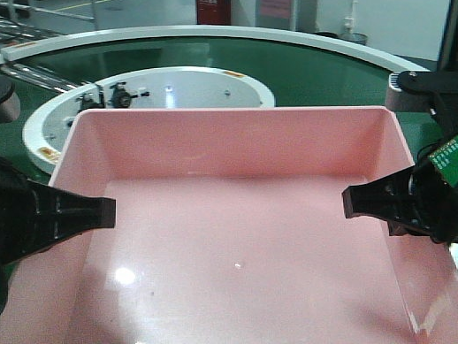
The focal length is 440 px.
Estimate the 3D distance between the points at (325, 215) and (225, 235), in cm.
11.0
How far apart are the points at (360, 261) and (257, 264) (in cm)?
10.2
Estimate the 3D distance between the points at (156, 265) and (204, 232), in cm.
5.8
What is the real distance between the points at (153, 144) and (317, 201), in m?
0.19
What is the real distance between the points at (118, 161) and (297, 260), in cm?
22.2
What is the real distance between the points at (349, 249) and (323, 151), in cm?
10.9
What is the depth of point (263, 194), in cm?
49.0
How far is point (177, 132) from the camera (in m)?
0.46
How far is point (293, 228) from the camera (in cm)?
45.6
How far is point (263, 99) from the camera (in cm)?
131.0
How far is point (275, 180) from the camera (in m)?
0.50
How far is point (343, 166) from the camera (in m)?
0.50
